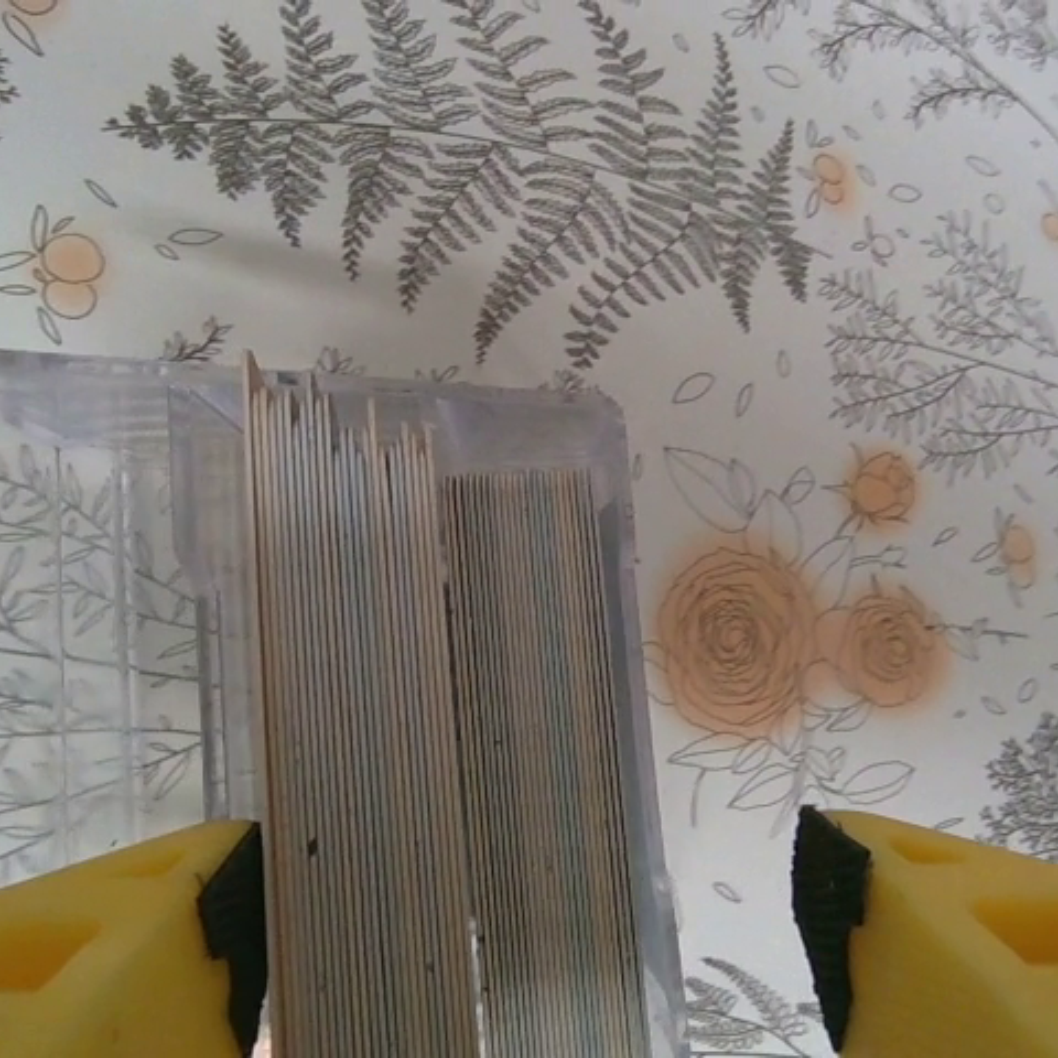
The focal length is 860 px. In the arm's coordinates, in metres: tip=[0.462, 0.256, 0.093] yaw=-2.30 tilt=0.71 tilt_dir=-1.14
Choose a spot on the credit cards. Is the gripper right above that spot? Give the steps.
Credit cards: pixel (413, 730)
Spot straight below the gripper: (502, 840)
Offset right in the image ~ -0.012 m
Offset up in the image ~ 0.013 m
Image right, in the arm's axes = (cos(yaw), sin(yaw)) = (cos(-2.30), sin(-2.30)) = (-0.666, -0.746)
Image up, in the arm's axes = (-sin(yaw), cos(yaw)) = (0.746, -0.666)
Move = offset right * image right + offset up * image up = -0.012 * (-0.666, -0.746) + 0.013 * (0.746, -0.666) = (0.018, 0.000) m
New position = tip + move = (0.462, 0.256) + (0.018, 0.000) = (0.480, 0.256) m
Length of the move = sqrt(0.018**2 + 0.000**2) = 0.018 m
Lined up (within 0.02 m)? 0.018 < 0.02, so yes
